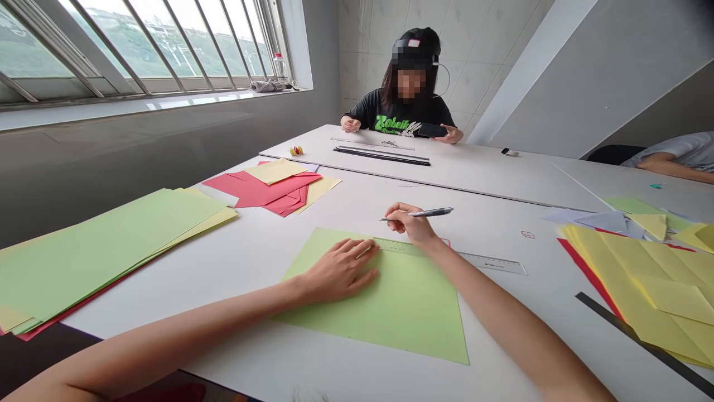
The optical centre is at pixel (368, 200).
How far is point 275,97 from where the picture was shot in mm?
1051

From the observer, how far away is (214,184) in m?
0.50

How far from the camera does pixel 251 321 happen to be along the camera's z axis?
0.740 feet

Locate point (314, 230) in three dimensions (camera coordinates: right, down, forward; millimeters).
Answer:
(-119, 87, 386)

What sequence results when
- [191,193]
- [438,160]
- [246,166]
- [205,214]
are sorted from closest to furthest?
1. [205,214]
2. [191,193]
3. [246,166]
4. [438,160]

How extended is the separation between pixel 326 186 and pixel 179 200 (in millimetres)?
353

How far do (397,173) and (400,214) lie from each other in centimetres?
34.3

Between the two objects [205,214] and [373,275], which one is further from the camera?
[205,214]

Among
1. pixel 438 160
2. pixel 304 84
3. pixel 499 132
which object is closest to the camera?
pixel 438 160

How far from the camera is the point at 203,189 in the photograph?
475mm

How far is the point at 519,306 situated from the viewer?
9.05 inches

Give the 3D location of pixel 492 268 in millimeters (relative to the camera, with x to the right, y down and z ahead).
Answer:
(248, 180, 351)

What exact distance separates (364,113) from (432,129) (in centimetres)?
45.2

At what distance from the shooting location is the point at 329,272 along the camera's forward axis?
10.85 inches

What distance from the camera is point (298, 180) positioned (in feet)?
1.75

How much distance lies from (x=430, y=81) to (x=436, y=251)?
943 millimetres

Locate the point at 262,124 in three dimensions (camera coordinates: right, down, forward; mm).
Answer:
(-662, -628, 1098)

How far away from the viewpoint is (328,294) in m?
0.26

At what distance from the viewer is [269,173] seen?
560 millimetres

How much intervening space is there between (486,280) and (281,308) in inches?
11.46

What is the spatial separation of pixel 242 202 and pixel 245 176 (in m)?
0.15

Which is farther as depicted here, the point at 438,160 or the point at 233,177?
the point at 438,160

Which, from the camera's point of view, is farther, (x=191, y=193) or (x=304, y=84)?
(x=304, y=84)
